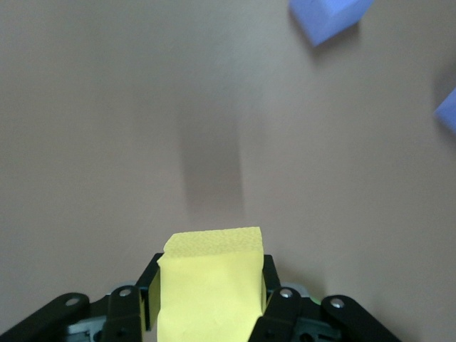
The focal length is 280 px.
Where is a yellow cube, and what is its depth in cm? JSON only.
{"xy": [209, 286], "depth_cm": 13.2}
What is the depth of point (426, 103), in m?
0.311
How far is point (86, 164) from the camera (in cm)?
32.6
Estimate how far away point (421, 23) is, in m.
0.313
